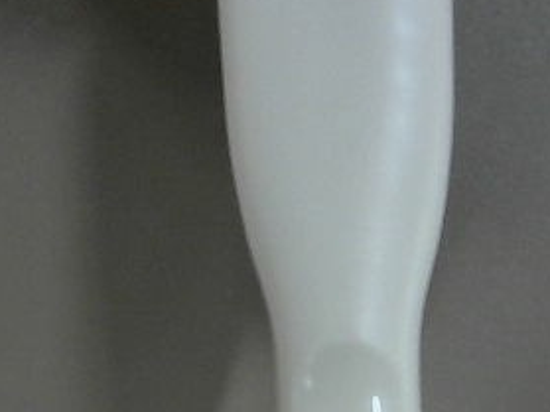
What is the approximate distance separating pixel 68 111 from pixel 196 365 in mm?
70

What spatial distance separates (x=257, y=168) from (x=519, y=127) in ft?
0.367

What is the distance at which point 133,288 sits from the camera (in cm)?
22.6

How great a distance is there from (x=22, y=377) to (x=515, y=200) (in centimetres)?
13.1

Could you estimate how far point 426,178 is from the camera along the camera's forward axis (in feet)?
0.454

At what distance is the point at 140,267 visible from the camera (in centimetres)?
22.6

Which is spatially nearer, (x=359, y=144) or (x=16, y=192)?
(x=359, y=144)

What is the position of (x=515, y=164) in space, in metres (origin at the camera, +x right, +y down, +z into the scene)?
(0.060, -0.010, 0.230)

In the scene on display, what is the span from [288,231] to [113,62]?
0.105 metres

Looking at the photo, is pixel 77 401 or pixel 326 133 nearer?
pixel 326 133

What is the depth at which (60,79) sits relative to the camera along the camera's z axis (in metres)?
0.224

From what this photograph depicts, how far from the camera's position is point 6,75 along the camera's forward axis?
0.224 meters

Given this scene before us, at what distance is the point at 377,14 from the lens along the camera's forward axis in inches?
5.42

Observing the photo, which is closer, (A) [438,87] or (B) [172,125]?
(A) [438,87]

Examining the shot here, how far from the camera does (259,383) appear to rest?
228 mm

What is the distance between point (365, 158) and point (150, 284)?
4.14 inches

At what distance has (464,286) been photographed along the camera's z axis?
0.230 meters

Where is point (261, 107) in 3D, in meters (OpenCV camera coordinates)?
(-0.002, -0.015, 0.140)

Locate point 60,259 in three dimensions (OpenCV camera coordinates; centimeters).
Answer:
(-5.3, 1.3, 22.5)

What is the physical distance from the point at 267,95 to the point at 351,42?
1.5 centimetres

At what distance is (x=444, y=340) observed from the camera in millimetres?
230
